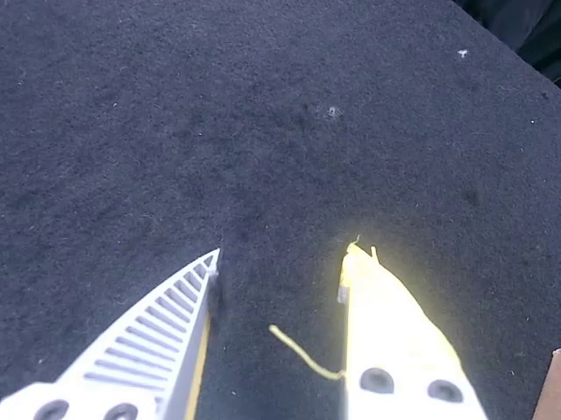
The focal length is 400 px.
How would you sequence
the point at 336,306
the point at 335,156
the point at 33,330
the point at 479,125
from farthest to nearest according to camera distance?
the point at 479,125 → the point at 335,156 → the point at 336,306 → the point at 33,330

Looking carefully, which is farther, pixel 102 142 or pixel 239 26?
pixel 239 26

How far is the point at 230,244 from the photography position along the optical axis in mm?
188

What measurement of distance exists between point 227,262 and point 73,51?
0.461 feet

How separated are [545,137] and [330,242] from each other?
0.214m

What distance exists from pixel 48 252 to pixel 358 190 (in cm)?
15.6

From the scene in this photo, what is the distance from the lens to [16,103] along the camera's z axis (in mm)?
190

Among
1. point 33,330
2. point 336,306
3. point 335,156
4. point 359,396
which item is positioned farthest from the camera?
point 335,156

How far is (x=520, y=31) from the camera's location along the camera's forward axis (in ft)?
1.312

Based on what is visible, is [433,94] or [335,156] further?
[433,94]

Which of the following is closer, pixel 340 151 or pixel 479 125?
pixel 340 151

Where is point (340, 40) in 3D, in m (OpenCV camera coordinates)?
(0.050, -0.116, 0.282)

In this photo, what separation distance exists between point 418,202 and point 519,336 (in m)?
0.087

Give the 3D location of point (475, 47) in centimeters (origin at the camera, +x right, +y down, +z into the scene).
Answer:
(17.0, -13.1, 33.2)

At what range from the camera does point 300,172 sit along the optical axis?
0.219 metres

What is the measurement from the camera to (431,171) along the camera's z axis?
0.818 feet

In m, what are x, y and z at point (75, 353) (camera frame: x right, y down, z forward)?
(-0.073, 0.056, 0.151)

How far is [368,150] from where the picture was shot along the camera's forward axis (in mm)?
242

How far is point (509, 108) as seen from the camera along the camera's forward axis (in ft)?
1.003

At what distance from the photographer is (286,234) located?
0.652 ft

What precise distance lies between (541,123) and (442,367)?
0.301m

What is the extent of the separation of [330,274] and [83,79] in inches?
6.31

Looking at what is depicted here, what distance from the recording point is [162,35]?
236 millimetres
